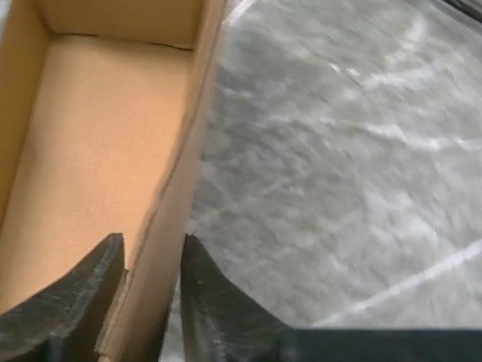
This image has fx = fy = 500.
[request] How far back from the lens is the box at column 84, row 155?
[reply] approx. 279mm
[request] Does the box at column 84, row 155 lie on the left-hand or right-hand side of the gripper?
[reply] left
